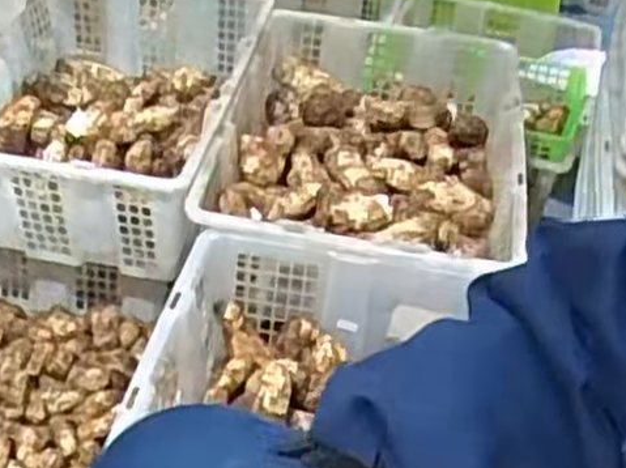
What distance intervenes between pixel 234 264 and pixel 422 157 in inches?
12.24

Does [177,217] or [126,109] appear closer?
[177,217]

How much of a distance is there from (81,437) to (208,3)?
56.6 centimetres

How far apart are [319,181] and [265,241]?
0.531ft

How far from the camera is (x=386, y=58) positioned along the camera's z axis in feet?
4.12

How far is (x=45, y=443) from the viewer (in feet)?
3.39

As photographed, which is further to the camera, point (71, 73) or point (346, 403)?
point (71, 73)

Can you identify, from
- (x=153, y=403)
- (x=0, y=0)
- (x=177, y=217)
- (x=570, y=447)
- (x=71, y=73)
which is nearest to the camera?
(x=570, y=447)

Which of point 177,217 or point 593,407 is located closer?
point 593,407

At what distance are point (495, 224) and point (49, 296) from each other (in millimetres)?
572

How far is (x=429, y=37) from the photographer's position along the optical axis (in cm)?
121.7

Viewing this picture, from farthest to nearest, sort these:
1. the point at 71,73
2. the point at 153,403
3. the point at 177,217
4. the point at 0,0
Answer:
the point at 71,73 → the point at 0,0 → the point at 177,217 → the point at 153,403

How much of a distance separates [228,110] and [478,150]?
337 millimetres

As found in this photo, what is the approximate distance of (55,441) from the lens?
1034mm

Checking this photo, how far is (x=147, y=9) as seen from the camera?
124.0cm

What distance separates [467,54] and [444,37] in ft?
0.21

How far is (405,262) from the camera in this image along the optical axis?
36.43 inches

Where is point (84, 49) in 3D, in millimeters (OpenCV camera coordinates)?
(-316, -255, 1285)

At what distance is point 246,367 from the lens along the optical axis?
2.994 ft

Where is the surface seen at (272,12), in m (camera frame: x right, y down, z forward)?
(-0.051, -0.280, 1.178)

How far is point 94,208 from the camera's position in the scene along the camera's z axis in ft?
3.25

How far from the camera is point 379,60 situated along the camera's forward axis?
1.27 m

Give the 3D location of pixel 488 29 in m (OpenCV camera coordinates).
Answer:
(0.319, -0.372, 1.708)
